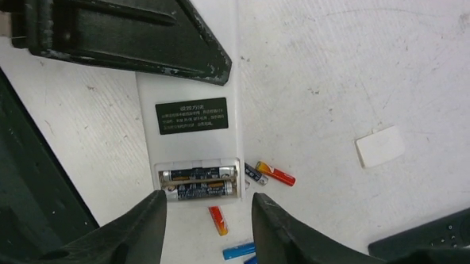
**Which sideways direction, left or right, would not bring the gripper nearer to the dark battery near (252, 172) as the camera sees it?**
left

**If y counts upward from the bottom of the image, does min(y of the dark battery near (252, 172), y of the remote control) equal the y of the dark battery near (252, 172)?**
no

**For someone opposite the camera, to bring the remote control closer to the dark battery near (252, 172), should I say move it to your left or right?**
right

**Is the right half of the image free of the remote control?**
no

